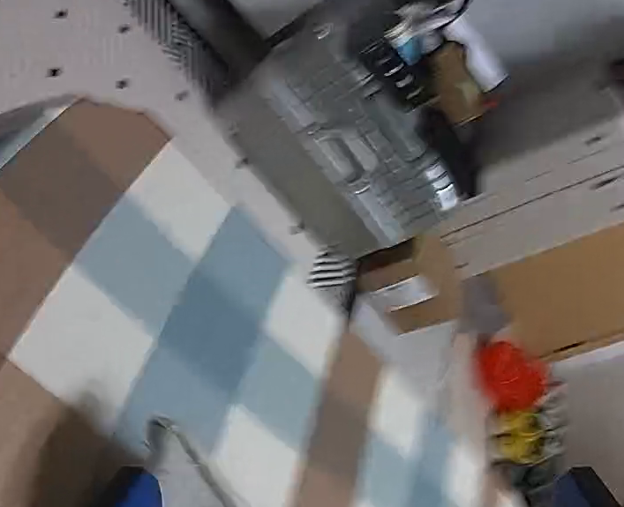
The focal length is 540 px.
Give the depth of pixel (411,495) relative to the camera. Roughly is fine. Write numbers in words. four hundred twenty-one millimetres
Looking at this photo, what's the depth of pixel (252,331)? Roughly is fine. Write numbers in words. three hundred seventy-three millimetres
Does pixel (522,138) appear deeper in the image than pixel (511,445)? no
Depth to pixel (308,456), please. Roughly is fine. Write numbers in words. three hundred sixty-one millimetres
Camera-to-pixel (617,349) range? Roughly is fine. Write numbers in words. one thousand seven hundred eighty-four millimetres
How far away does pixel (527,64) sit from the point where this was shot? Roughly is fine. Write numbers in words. one thousand two hundred eighty-five millimetres
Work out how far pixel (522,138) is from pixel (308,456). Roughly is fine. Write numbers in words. nine hundred seventy millimetres
